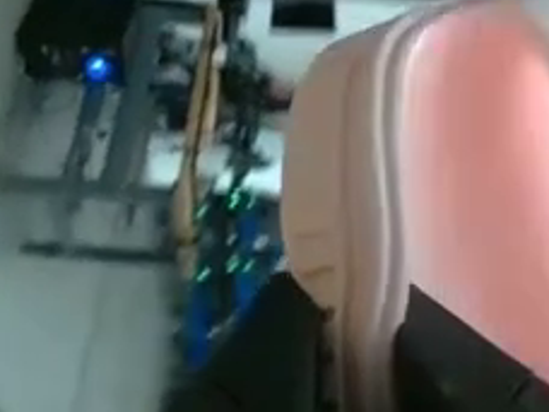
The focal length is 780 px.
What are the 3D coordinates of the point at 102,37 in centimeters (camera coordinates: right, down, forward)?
(-79.5, -78.2, 361.7)

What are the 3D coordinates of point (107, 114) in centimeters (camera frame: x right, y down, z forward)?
(-79.4, -43.8, 373.4)

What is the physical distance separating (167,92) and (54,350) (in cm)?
157.7

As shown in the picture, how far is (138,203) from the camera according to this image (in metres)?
3.645

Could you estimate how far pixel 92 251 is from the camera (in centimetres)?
389.9

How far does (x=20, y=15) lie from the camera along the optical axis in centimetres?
354.6

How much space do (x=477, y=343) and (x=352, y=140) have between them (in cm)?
3.3

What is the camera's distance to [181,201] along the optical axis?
3536mm

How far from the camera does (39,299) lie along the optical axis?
4.056m

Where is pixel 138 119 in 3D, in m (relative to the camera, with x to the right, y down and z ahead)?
(-0.638, -0.411, 3.695)

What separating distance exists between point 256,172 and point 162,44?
31.80 inches

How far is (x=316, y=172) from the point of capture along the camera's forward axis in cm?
10.6

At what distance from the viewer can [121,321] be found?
5039mm

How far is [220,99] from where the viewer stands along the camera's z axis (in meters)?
4.095

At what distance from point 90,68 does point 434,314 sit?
145.49 inches

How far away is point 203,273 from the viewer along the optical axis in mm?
3891

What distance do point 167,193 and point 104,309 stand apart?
1.628m
